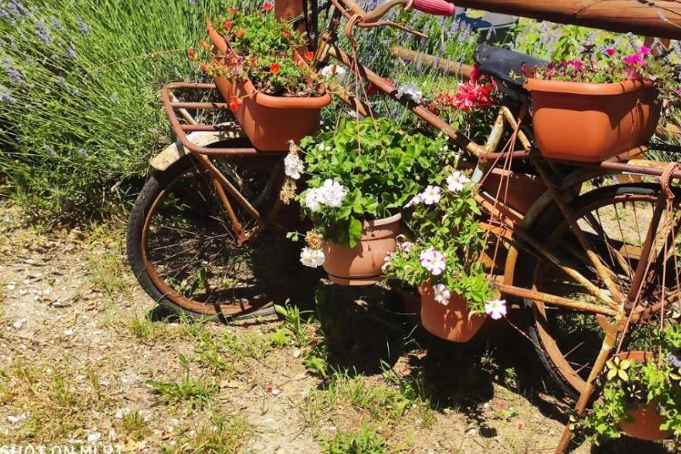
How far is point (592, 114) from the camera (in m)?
2.44
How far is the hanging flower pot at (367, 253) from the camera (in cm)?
280.5
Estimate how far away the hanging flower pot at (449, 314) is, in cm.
281.6
